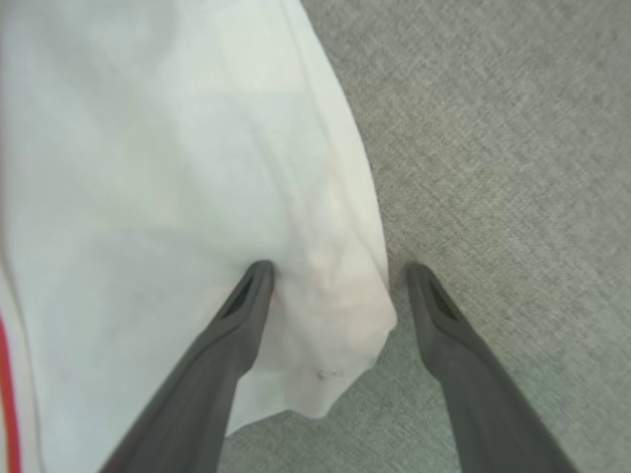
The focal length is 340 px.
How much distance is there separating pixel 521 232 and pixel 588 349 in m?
0.036

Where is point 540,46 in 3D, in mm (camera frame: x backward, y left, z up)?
(-76, -52, 44)

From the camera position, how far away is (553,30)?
0.242 feet

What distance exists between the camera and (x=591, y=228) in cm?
8.0

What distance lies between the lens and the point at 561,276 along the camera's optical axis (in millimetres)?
84

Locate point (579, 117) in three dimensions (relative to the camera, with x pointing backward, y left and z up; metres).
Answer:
(-0.075, -0.060, 0.027)

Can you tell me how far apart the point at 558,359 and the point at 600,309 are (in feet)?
0.055

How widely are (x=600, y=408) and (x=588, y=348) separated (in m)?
0.021

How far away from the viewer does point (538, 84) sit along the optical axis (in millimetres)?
79

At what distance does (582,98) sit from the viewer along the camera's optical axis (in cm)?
7.4

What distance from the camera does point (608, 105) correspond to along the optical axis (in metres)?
0.075

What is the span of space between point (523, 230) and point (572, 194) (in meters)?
0.014

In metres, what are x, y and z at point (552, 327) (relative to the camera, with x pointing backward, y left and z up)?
(-0.085, -0.061, -0.024)

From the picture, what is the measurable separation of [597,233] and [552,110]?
0.032 m

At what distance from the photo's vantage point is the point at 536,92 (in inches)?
3.18

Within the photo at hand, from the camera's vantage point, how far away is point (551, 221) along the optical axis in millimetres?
83

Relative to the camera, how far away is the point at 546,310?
8.6 cm
